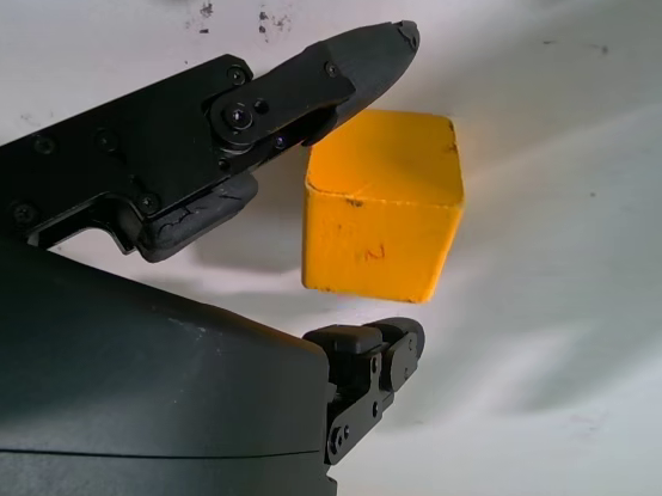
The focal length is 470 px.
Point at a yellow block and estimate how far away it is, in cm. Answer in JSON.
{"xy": [381, 203], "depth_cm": 13.8}
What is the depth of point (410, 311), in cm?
25.0
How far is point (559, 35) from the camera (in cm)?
13.8
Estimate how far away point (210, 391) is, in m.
0.070
